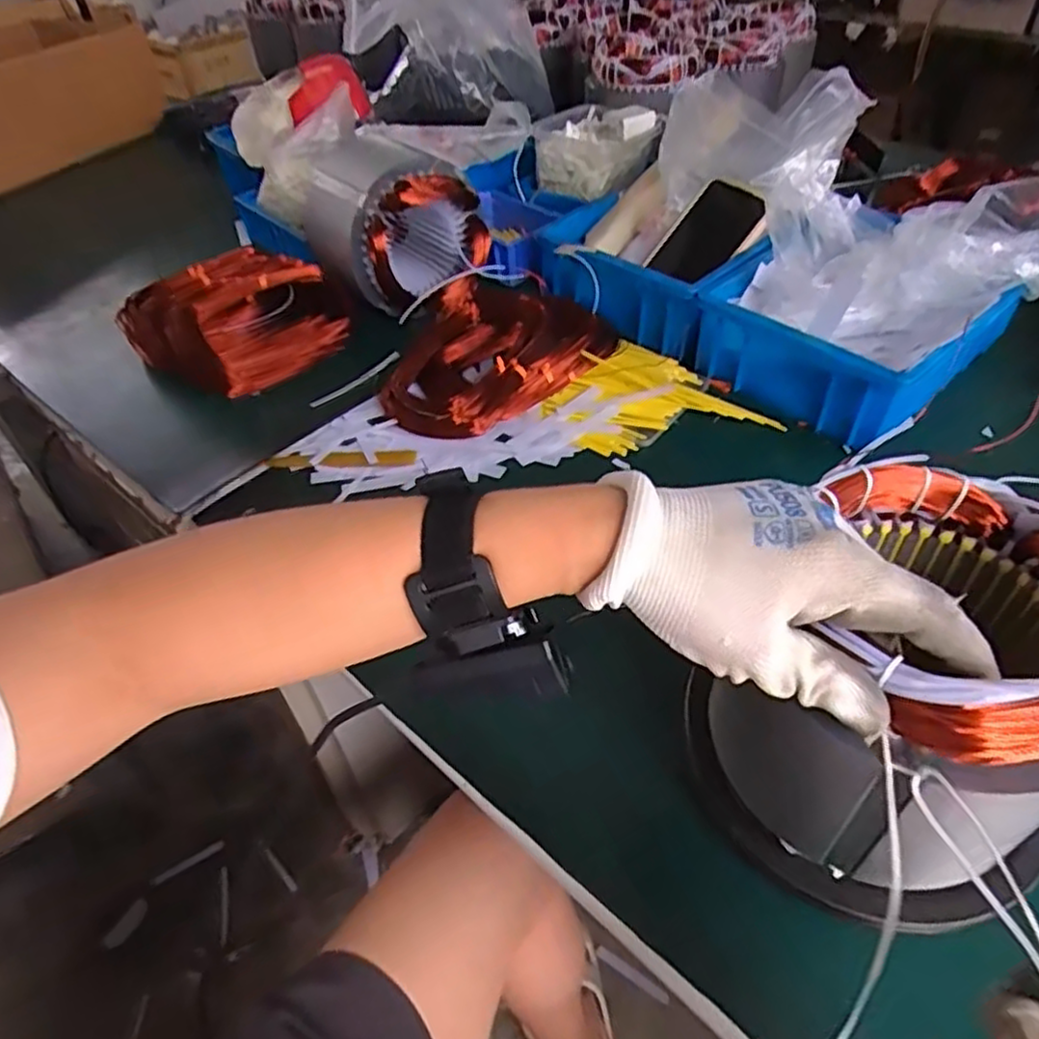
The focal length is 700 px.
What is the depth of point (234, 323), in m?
0.684
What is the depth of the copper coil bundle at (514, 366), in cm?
67.6
